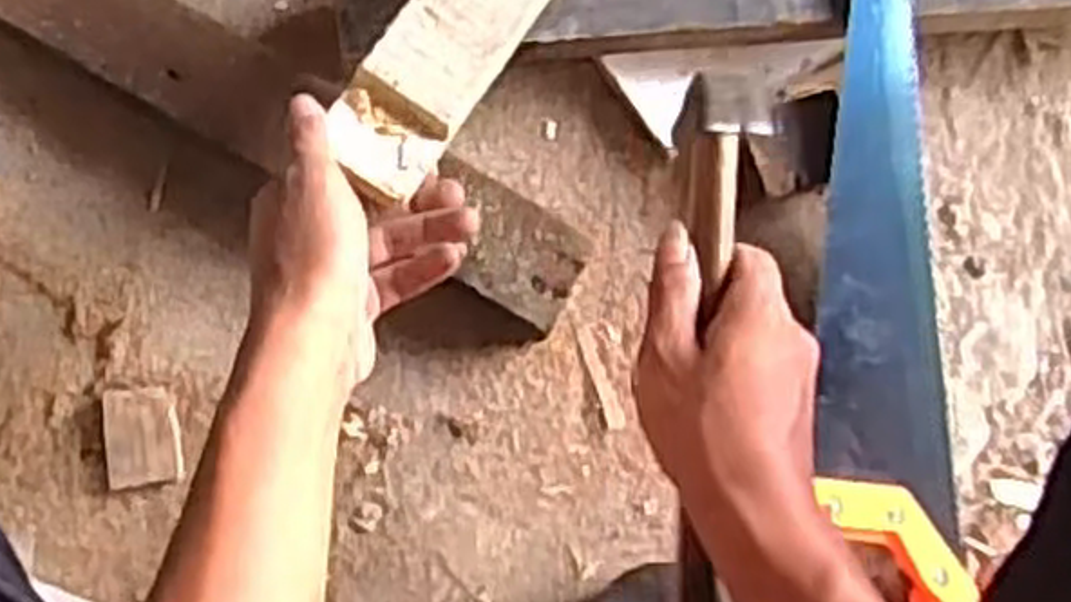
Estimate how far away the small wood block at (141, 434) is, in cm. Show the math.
Edge pixels: (139, 386), (139, 492)
True span ~ 5.9 cm
Apparent span = 492 - 386 = 106 px
Focal length ~ 1270 px
Depth = focal length * true span / apparent span = 1270 * 5.9 / 106 = 70.7 cm
